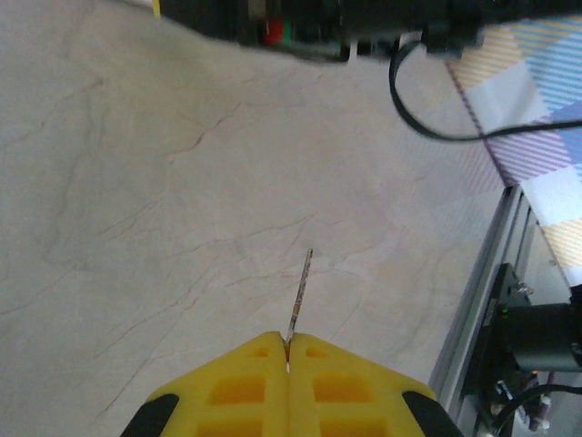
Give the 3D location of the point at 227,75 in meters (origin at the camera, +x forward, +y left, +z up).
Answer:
(0.226, 0.037, 0.092)

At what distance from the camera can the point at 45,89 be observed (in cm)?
15.4

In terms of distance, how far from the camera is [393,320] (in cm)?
26.9

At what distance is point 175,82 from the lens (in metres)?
0.199

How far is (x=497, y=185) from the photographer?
0.519 metres

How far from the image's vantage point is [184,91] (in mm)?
201

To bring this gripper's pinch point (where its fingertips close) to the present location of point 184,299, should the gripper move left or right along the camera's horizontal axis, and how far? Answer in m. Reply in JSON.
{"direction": "left", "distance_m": 0.049}

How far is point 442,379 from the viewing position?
0.290m

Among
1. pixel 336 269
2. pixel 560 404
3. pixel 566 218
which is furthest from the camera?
pixel 566 218

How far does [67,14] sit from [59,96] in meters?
0.046

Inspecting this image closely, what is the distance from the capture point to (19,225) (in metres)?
0.135

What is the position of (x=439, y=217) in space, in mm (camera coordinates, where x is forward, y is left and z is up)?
(366, -158, 3)

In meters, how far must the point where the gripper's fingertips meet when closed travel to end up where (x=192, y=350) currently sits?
0.088

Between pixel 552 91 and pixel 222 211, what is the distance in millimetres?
556

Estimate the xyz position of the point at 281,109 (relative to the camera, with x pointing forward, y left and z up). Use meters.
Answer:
(0.250, 0.003, 0.077)

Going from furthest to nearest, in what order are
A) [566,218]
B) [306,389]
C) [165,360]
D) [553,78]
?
[566,218]
[553,78]
[165,360]
[306,389]

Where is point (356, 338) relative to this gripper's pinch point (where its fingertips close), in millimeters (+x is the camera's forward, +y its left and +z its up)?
(145, -47, -44)

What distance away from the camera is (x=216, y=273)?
0.184 m

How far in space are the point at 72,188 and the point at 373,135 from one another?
0.251 meters

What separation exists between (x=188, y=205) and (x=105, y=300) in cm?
6.0

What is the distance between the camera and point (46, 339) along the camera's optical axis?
131mm

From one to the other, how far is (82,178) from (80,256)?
3.4 centimetres

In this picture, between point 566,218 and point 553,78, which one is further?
point 566,218

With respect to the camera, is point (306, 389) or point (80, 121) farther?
point (80, 121)

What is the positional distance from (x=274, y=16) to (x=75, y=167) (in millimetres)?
107

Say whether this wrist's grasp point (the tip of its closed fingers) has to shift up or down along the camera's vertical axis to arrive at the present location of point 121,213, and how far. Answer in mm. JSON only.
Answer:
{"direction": "up", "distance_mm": 38}

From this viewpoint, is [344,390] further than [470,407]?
No
